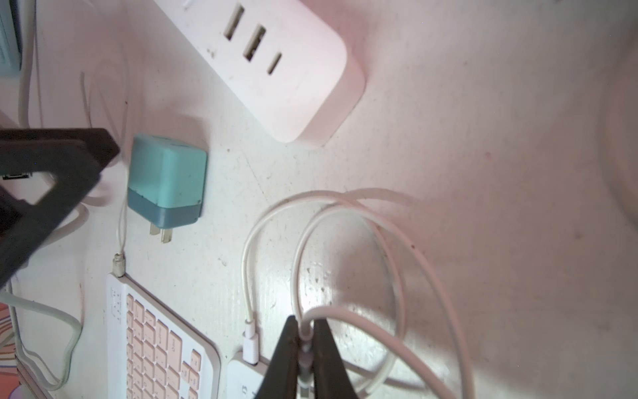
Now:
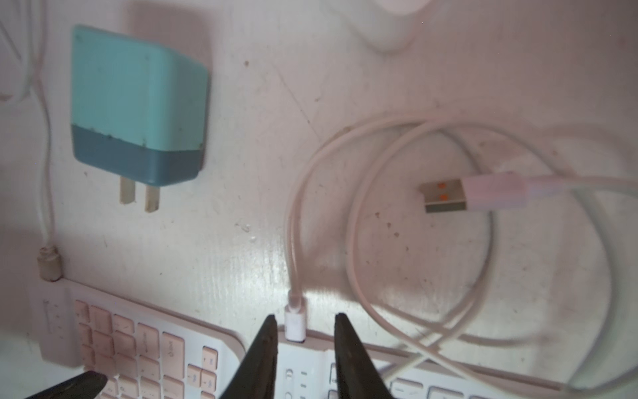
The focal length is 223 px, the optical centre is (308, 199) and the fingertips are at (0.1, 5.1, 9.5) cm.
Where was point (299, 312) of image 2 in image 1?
[251, 338]
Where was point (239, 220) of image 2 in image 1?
[220, 256]
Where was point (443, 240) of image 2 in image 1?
[358, 302]
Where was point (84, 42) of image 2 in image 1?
[136, 143]
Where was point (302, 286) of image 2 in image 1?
[257, 317]
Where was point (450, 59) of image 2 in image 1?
[353, 157]
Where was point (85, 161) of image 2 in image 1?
[132, 208]
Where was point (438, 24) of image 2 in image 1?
[343, 132]
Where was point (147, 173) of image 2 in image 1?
[158, 221]
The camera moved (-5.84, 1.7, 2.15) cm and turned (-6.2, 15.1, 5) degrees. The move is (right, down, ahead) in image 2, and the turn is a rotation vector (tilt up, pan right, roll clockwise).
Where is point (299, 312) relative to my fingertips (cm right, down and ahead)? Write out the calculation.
Same point in image 1: (251, 338)
Lens distortion: small
With the camera's turn undone = (251, 338) rotated by (6.2, -15.1, -5) degrees = (201, 325)
Disparity in x = 201 - 299 = -98 px
Pixels from centre = 201 - 308 = -107 px
Depth = (focal length · move right - pixels from centre · move ahead) / disparity = (223 · (-5.84) - (-107) · 2.15) / (-98) = (-1302.32 - (-230.05)) / (-98) = -1072.27 / (-98) = 10.9 cm
Right of the camera ≈ -0.5 cm
Down from the camera ≈ 5.1 cm
Offset = (right, down, depth) - fingertips = (-0.5, 5.1, 10.9) - (0.1, 5.1, 9.5) = (-0.6, 0.0, 1.4) cm
Between the fingers? maybe
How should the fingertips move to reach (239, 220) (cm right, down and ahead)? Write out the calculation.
Same point in image 1: (220, 256)
Lens distortion: small
With the camera's turn undone = (220, 256) rotated by (6.2, -15.1, -5) degrees = (151, 249)
Disparity in x = 151 - 239 = -88 px
Pixels from centre = 151 - 308 = -157 px
Depth = (focal length · move right - pixels from centre · move ahead) / disparity = (223 · (-5.84) - (-157) · 2.15) / (-88) = (-1302.32 - (-337.55)) / (-88) = -964.77 / (-88) = 11.0 cm
Right of the camera = (x - centre x) · depth / focal length = (239 - 308) · 11.0 / 223 = -3.4 cm
Down from the camera = (y - centre y) · depth / focal length = (220 - 199) · 11.0 / 223 = 1.0 cm
Offset = (right, down, depth) - fingertips = (-3.4, 1.0, 11.0) - (0.1, 5.1, 9.5) = (-3.5, -4.1, 1.5) cm
Between the fingers? no
